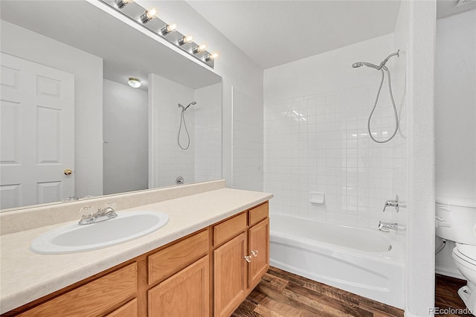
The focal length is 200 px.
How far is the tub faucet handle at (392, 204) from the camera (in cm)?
168.5
